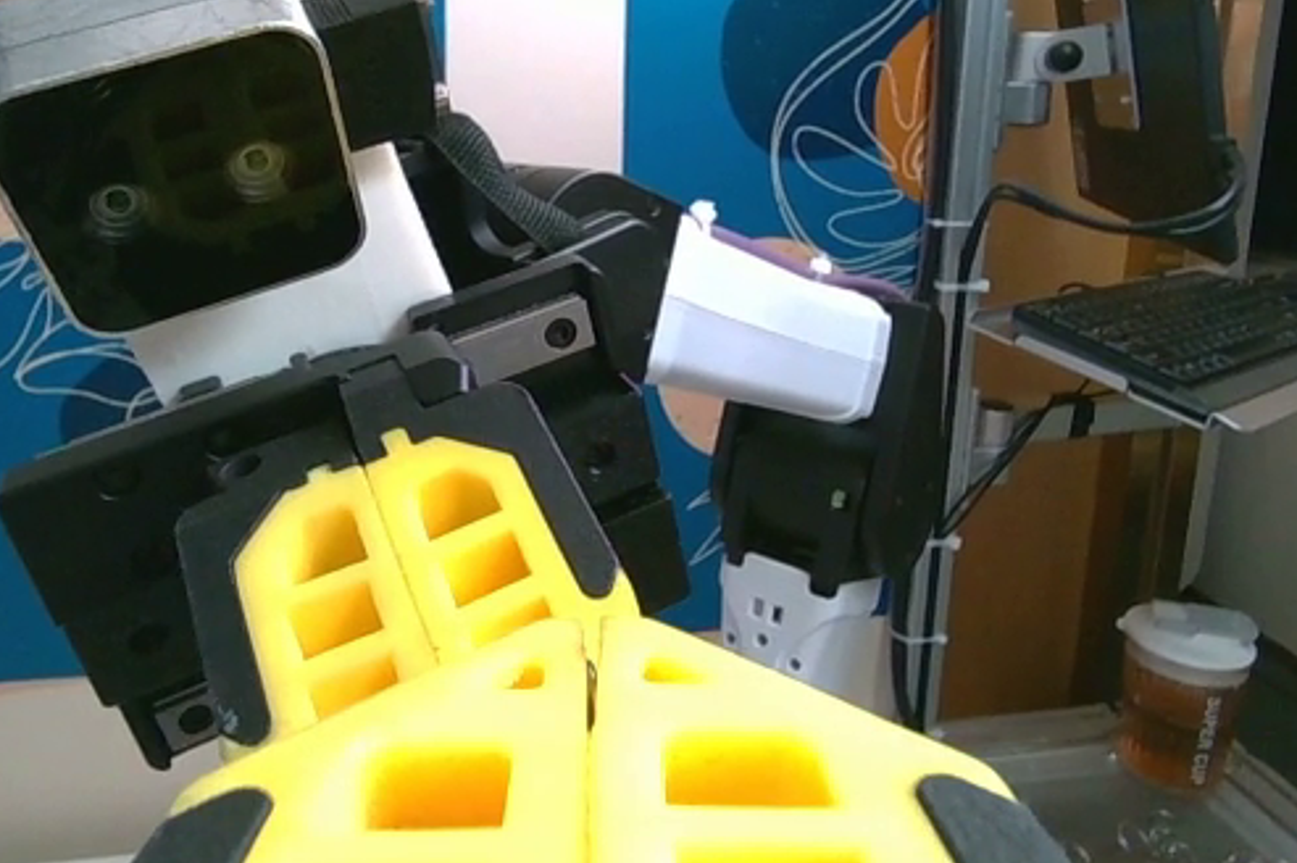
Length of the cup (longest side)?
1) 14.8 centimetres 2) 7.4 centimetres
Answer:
1
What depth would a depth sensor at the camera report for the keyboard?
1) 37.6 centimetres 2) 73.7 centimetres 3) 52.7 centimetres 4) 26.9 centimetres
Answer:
2
